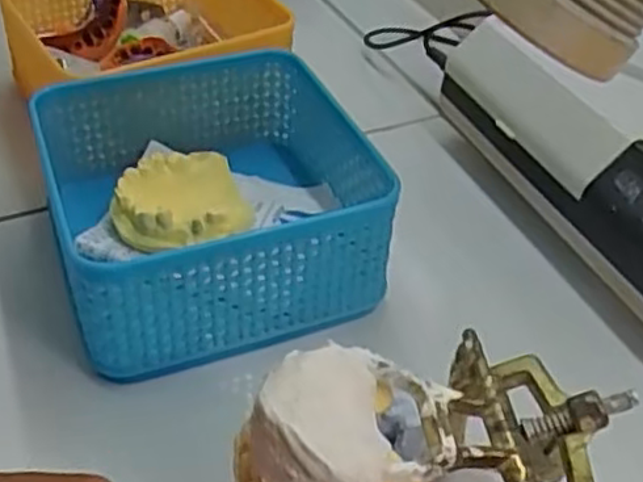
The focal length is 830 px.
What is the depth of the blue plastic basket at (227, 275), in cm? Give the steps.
Endpoints: (57, 247), (393, 168)
Real span ≈ 15.1 cm
Span in pixels = √((393 - 57)² + (247 - 168)²) = 345 px
Depth = focal length · real span / span in pixels = 830 · 15.1 / 345 = 36.3 cm
